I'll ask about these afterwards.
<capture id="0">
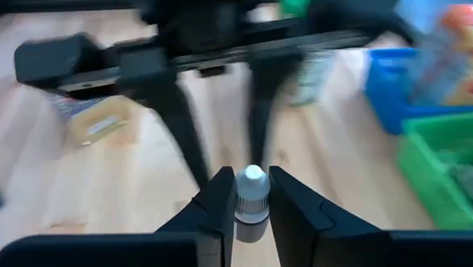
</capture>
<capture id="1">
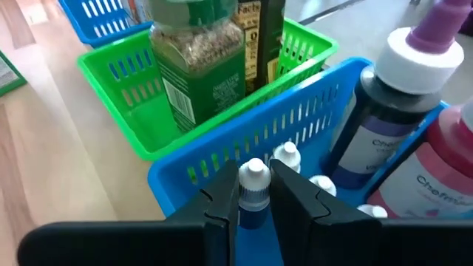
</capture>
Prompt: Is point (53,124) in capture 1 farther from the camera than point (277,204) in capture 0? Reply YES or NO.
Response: YES.

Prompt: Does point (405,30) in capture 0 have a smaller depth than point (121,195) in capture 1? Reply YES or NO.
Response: NO.

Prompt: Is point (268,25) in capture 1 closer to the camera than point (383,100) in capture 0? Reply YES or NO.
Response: YES.

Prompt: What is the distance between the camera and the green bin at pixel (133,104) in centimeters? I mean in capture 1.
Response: 20.4

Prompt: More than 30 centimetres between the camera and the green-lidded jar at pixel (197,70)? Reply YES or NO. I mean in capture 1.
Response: NO.

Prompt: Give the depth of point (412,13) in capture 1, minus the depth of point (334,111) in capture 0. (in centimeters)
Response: 172.6

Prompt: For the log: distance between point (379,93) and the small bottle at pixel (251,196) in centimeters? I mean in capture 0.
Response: 31.5

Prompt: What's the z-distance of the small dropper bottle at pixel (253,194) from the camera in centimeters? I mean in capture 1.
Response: 9.6

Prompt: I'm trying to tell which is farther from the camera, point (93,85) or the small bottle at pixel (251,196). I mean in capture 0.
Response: point (93,85)

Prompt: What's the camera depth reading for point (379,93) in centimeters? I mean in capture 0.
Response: 34.2

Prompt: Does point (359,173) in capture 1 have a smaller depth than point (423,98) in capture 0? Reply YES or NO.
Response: YES.

